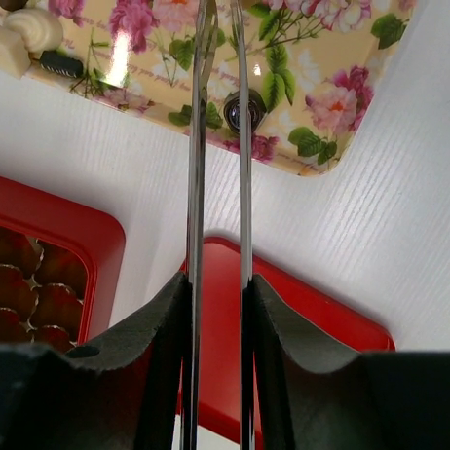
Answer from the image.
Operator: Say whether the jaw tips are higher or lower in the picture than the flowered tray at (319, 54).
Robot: Lower.
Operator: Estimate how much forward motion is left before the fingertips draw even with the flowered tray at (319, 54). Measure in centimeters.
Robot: 15.1
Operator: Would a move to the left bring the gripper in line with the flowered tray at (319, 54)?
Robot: No.
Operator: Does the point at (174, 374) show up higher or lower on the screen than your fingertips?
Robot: Lower.
